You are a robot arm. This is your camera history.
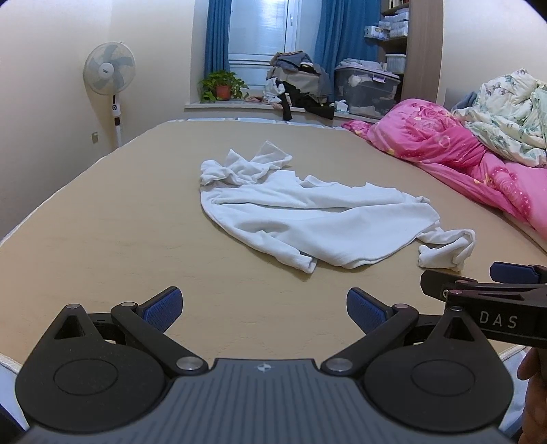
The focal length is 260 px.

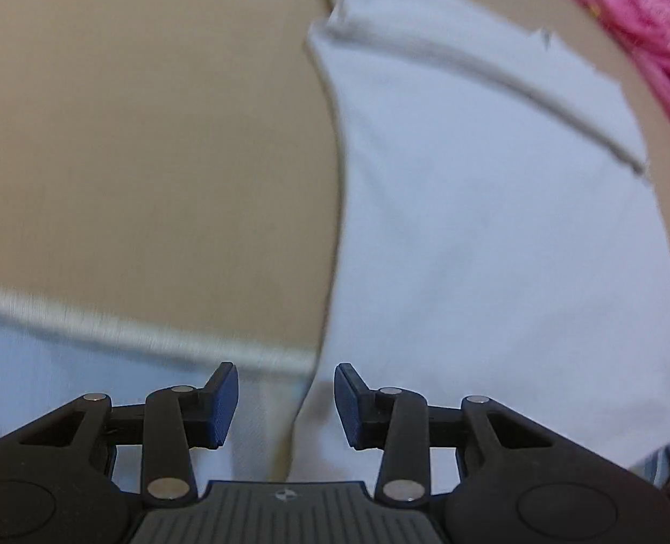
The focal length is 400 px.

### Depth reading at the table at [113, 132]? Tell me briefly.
It's 0.21 metres away.

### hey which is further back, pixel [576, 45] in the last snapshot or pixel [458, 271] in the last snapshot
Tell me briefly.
Pixel [576, 45] in the last snapshot sits farther back.

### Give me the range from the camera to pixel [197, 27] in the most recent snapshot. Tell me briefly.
Pixel [197, 27] in the most recent snapshot sits about 0.27 metres away.

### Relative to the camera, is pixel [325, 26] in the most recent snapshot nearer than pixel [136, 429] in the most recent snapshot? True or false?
False

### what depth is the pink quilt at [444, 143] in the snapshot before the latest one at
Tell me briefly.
Depth: 0.96 metres.

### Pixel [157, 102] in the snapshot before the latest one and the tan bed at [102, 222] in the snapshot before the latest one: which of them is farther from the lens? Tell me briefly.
Pixel [157, 102] in the snapshot before the latest one is the more distant one.

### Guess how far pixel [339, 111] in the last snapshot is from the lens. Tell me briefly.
That's 0.28 metres.

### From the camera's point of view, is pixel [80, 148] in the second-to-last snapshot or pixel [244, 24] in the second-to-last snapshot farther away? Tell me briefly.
Looks like pixel [244, 24] in the second-to-last snapshot.

